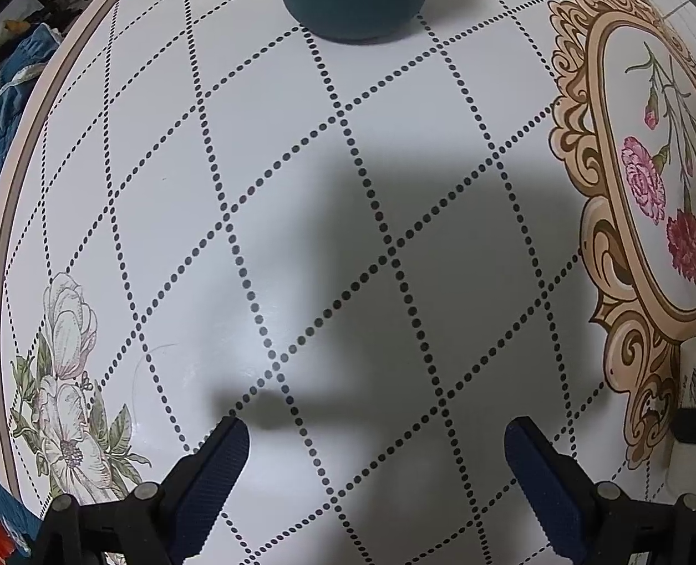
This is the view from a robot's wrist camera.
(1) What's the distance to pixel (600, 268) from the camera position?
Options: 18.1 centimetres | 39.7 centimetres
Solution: 18.1 centimetres
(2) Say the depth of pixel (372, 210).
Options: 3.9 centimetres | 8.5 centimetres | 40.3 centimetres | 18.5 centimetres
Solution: 18.5 centimetres
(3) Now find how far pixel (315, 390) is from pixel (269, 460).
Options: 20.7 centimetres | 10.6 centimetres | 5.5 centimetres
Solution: 5.5 centimetres
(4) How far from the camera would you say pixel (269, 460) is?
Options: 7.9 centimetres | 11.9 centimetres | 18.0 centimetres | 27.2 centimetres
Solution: 18.0 centimetres
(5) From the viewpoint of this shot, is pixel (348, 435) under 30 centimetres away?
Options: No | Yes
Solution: Yes
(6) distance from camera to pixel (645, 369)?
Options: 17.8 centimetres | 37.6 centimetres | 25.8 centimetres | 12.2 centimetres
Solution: 17.8 centimetres
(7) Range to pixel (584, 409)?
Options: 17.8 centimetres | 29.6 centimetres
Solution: 17.8 centimetres
